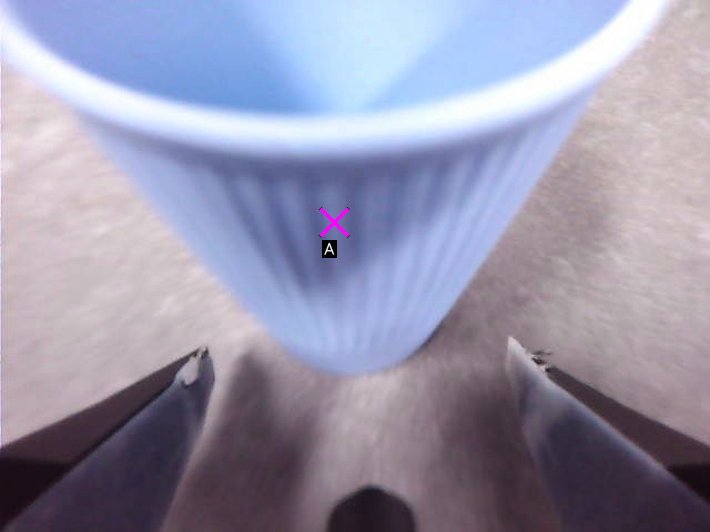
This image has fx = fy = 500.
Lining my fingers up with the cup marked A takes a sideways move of 0.3 centimeters left.
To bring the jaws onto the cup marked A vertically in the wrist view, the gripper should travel 5.8 centimeters up.
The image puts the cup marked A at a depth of 5.3 centimeters.
